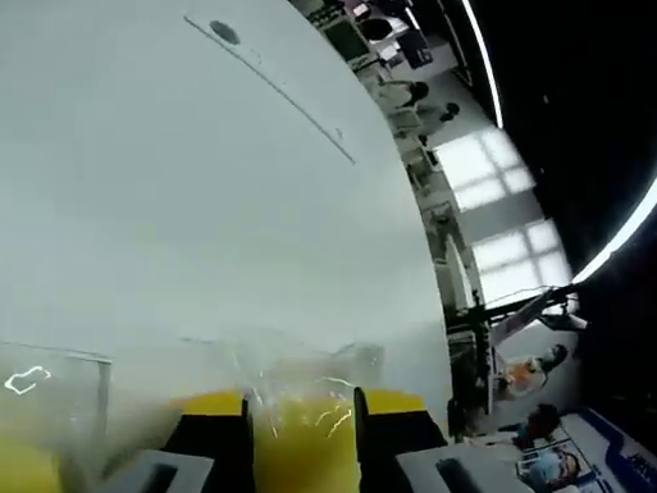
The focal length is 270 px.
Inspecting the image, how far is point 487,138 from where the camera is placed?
4431 millimetres

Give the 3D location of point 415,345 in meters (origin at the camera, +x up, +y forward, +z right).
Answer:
(-0.144, 0.370, 0.132)

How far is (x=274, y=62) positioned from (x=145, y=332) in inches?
12.95

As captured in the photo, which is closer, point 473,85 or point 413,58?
point 413,58

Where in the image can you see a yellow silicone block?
[302,462]

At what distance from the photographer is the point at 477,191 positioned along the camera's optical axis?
4.394 metres

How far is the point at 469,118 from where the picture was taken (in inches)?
183.59

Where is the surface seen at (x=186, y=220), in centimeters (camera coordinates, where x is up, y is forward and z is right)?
(1.4, 12.1, -7.0)

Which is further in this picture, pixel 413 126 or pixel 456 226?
pixel 456 226

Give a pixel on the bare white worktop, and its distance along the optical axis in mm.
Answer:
(146, 187), 105 mm

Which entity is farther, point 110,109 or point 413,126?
point 413,126

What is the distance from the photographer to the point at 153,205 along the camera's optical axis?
106mm

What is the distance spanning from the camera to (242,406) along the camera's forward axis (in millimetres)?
82

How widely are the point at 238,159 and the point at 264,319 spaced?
0.106m

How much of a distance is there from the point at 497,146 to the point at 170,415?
5.807 m

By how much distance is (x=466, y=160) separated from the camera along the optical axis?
4581 millimetres

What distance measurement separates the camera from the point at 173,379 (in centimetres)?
8.8

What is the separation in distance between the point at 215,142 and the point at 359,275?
0.182 metres

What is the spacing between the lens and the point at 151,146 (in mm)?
112
